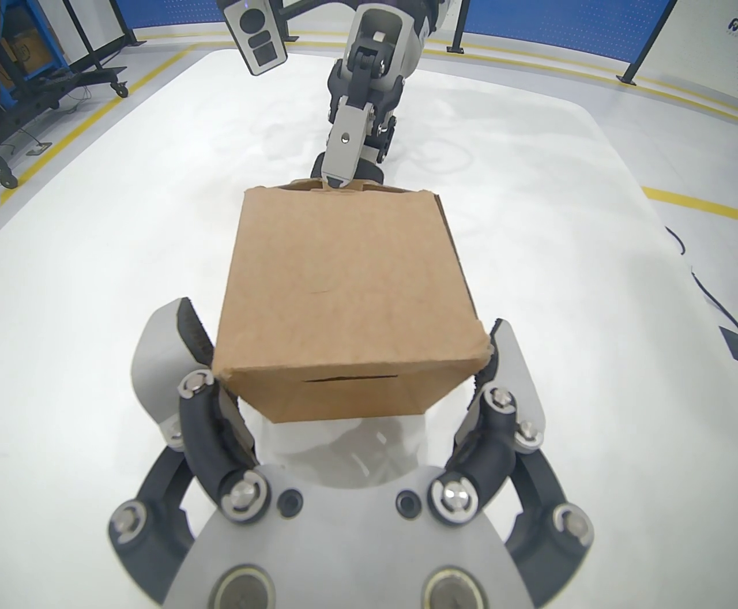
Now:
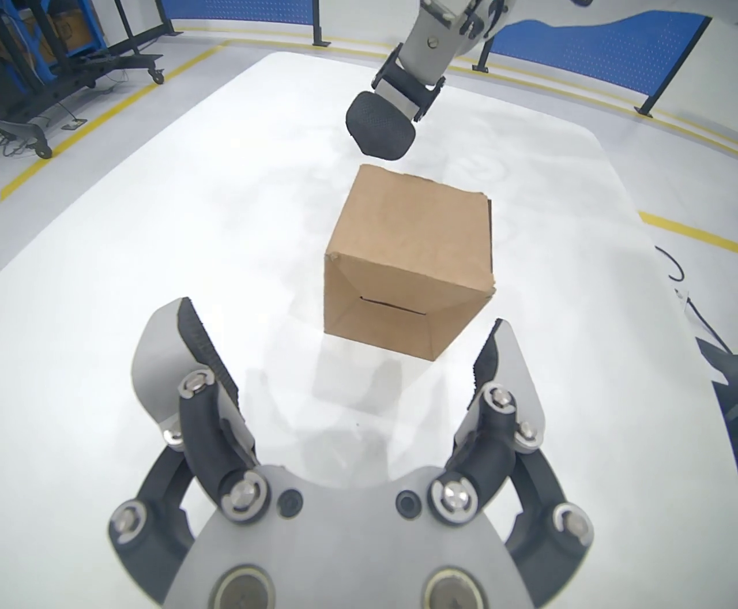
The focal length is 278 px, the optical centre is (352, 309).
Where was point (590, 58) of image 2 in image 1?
[567, 29]
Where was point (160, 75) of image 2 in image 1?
[124, 88]
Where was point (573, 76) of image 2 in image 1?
[551, 49]
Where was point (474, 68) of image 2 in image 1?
[448, 50]
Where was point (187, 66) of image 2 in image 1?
[152, 76]
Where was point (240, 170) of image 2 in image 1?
[156, 200]
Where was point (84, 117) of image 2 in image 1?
[49, 141]
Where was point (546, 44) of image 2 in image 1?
[521, 19]
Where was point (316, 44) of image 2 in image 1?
[283, 39]
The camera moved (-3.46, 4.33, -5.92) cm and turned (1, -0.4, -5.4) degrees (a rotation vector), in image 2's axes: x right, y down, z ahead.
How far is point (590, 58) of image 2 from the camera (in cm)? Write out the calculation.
Match in image 1: (567, 29)
Lens distortion: too large to triangulate
Estimated depth ≈ 201.8 cm
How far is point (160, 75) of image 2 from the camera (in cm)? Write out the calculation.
Match in image 1: (124, 88)
Lens distortion: too large to triangulate
Estimated depth ≈ 177.2 cm
